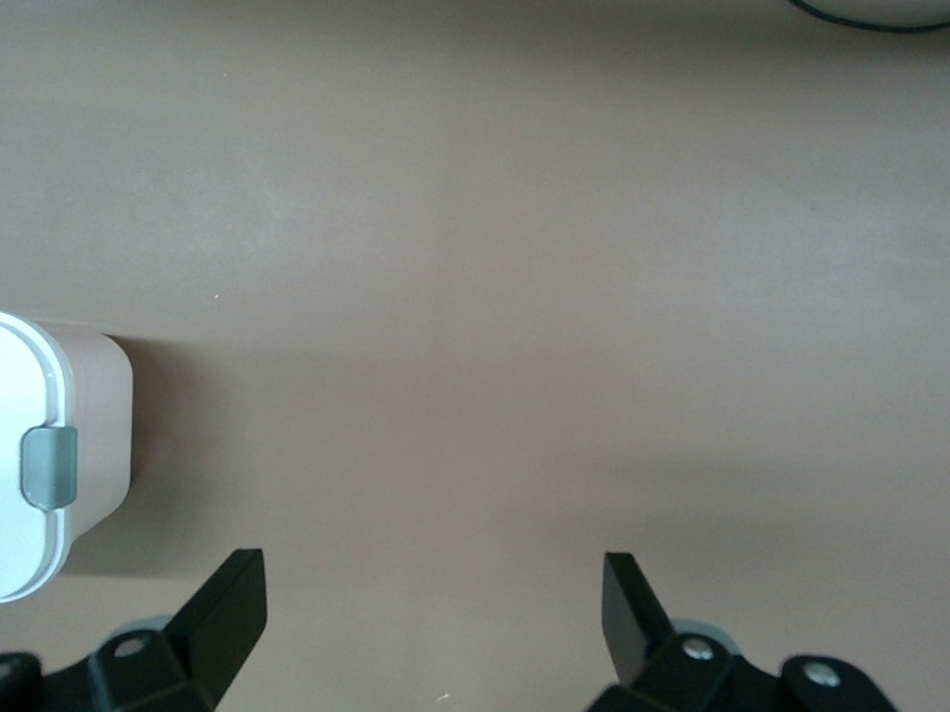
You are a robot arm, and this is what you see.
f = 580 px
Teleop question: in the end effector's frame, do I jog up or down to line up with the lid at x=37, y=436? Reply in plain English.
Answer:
To aim directly at the lid at x=37, y=436, the end effector must shift, in its own frame, down.
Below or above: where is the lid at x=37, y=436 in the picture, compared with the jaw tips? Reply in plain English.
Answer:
The lid at x=37, y=436 appears above the jaw tips in the picture.
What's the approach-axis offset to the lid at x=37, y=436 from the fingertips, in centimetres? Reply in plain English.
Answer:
Measured along the approach axis, the fingertips are short of the lid at x=37, y=436 by 28.0 centimetres.
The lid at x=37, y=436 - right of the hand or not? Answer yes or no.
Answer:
no
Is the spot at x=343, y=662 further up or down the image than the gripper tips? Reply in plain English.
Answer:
The spot at x=343, y=662 is further down in the image.
